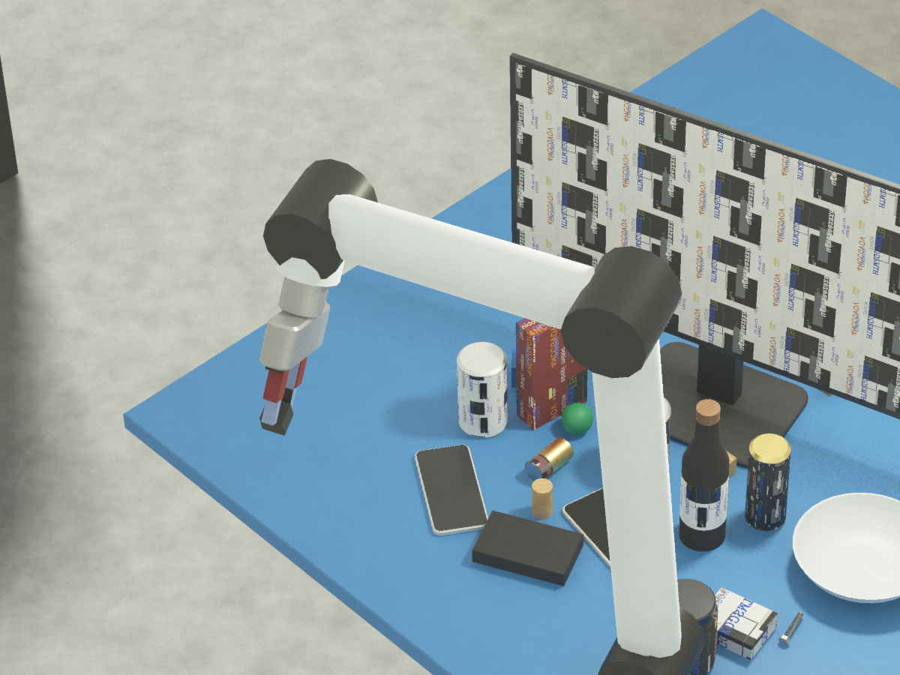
**Question:** Find the distance between the bolt @ <790, 631> and the camera. I need it in feet.
**Answer:** The estimated depth of the bolt @ <790, 631> from the camera is 12.9 ft.

**Question:** Between the battery @ <549, 459> and point <309, 667>, which is at greater depth?
**Answer:** Given the battery @ <549, 459> and point <309, 667>, the farther one from the lens is point <309, 667>.

**Question:** How far is point <99, 169> from where the picture was taken? I need it in feet.
**Answer:** From the viewpoint of this photo, point <99, 169> is 19.0 ft away.

**Question:** please estimate depth for point <295, 385>
I need it in feet.
**Answer:** The distance from the camera to point <295, 385> is 12.3 ft.

**Question:** Estimate the camera's range to the bottle @ <704, 483>. I need it in feet.
**Answer:** Judging by eye, the bottle @ <704, 483> is 12.9 ft from the camera.

**Question:** Quick one: depth of point <478, 507>? I need it in feet.
**Answer:** From where the picture was taken, point <478, 507> is about 13.4 ft away.

**Question:** For this image, is the cylinder @ <542, 499> less than 30 ft away from the camera? Yes or no?
**Answer:** Yes

